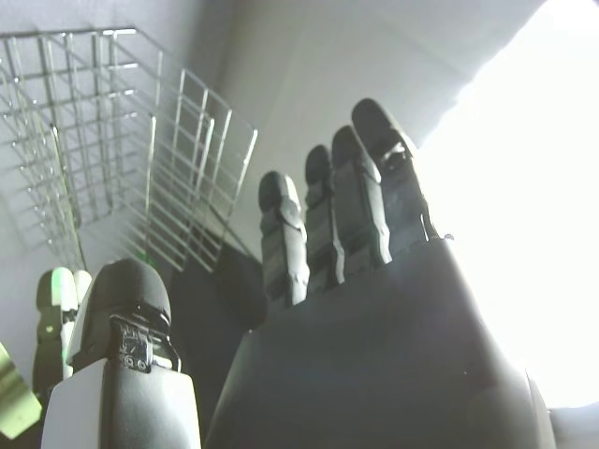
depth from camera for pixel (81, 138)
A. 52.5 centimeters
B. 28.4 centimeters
B
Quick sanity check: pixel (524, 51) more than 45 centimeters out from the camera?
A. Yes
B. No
B
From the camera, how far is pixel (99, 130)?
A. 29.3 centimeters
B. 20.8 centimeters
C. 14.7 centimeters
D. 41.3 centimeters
A
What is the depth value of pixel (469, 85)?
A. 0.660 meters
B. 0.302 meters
B
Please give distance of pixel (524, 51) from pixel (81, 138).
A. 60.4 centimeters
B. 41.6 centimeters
B
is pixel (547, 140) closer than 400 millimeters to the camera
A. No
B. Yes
B
